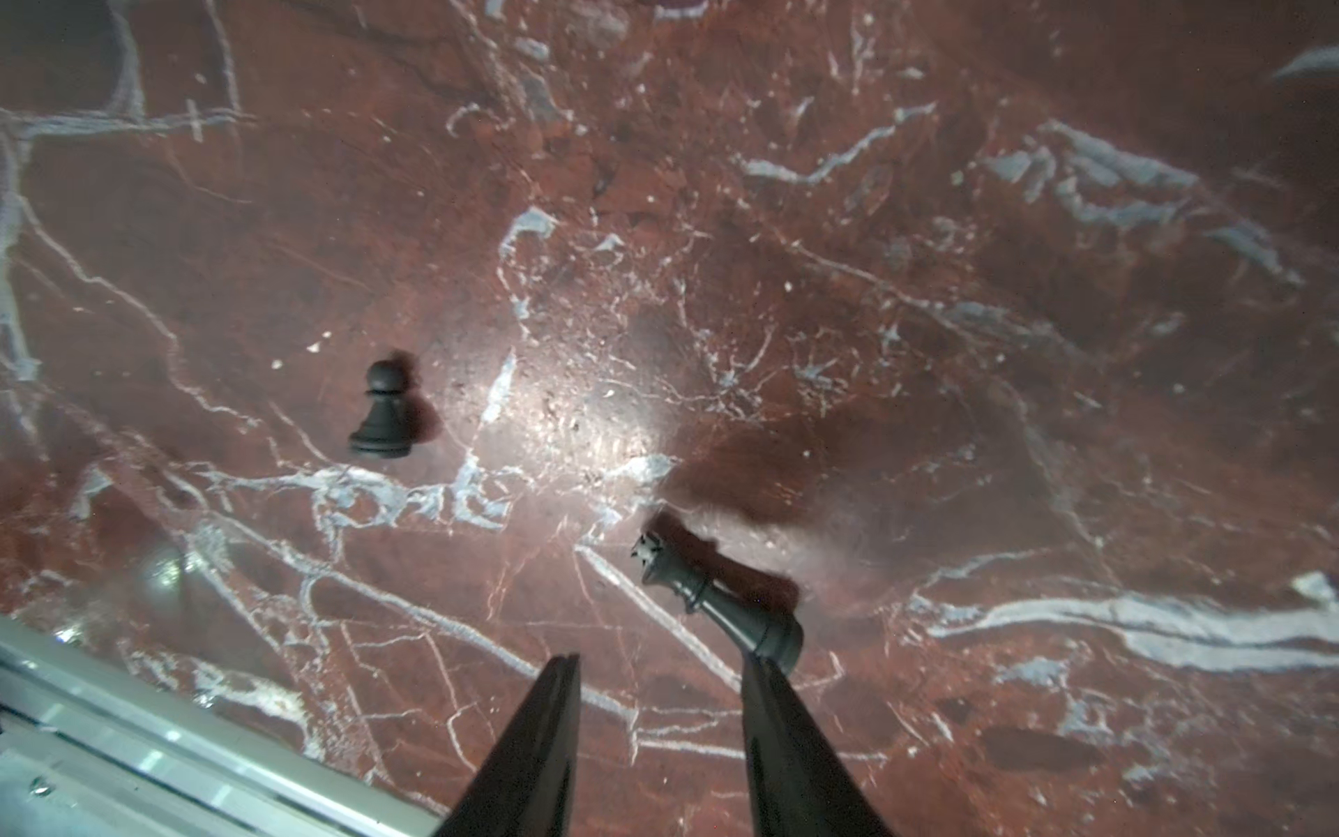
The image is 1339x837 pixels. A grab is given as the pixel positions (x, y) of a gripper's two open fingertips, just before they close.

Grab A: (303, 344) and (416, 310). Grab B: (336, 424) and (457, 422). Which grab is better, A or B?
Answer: B

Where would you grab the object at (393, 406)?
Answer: [[333, 438], [457, 376]]

